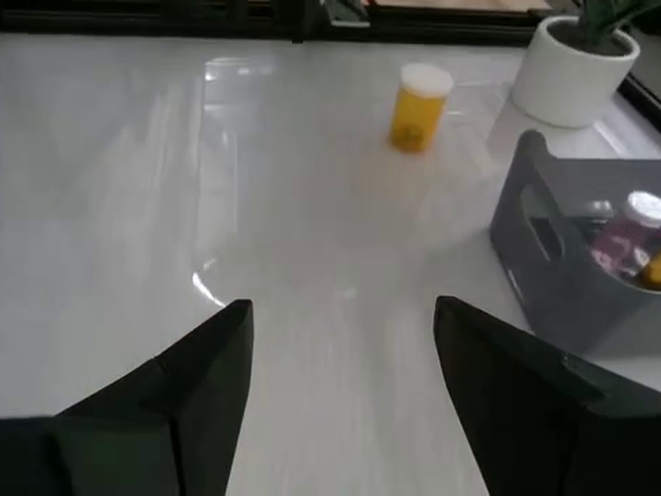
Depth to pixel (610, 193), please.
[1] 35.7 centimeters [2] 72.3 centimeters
[1] 35.7 centimeters
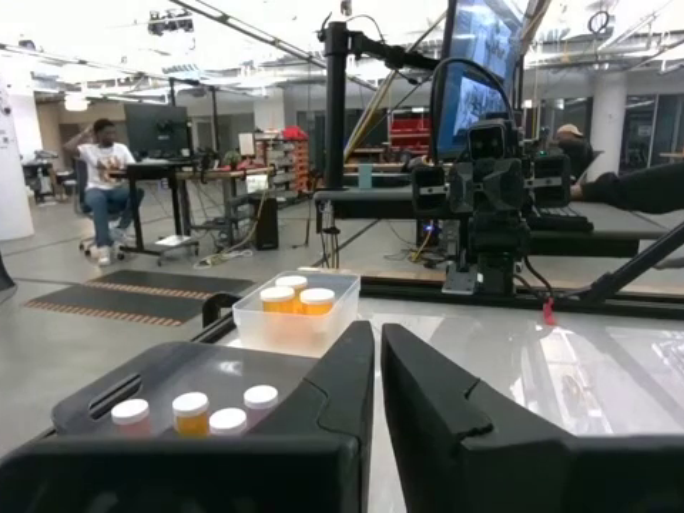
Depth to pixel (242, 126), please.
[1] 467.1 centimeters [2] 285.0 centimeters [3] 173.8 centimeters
[1] 467.1 centimeters
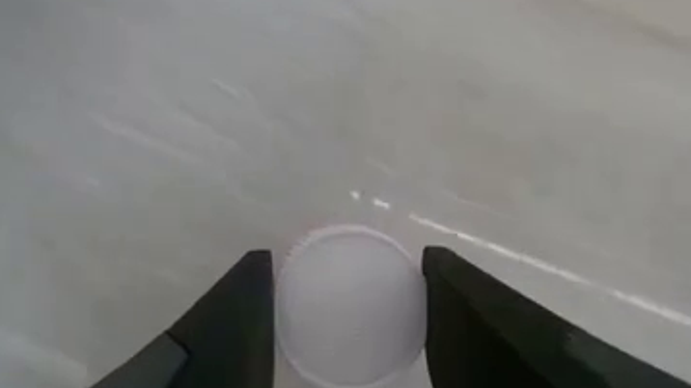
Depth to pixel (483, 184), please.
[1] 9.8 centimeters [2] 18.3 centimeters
[2] 18.3 centimeters
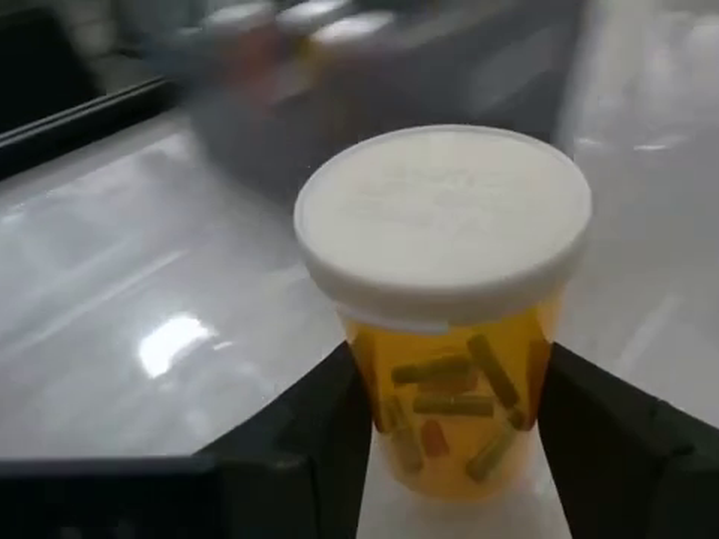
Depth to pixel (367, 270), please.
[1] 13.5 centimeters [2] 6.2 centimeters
[2] 6.2 centimeters
